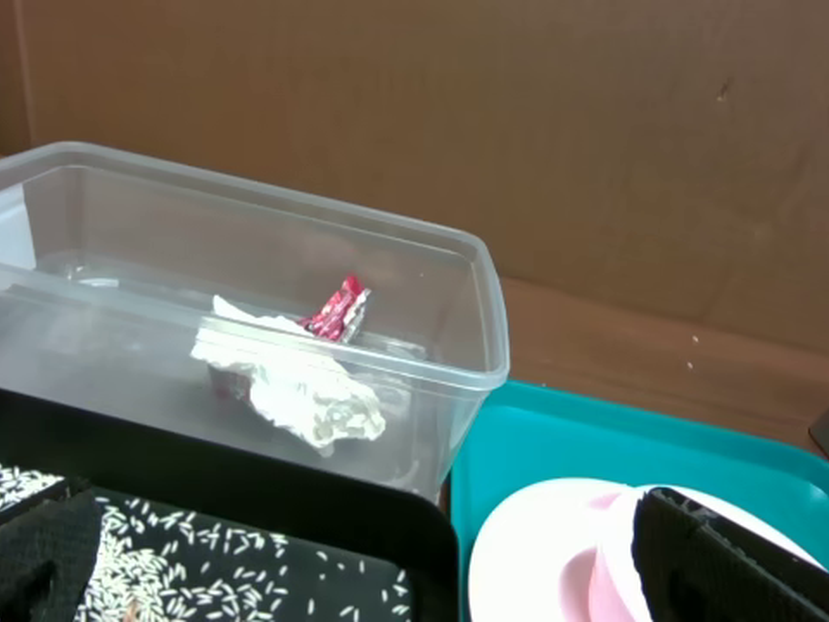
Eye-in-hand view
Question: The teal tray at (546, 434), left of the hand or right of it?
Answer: Right

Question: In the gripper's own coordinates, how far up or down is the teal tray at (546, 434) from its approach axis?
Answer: 0.178m down

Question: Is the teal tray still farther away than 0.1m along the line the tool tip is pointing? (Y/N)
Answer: Y

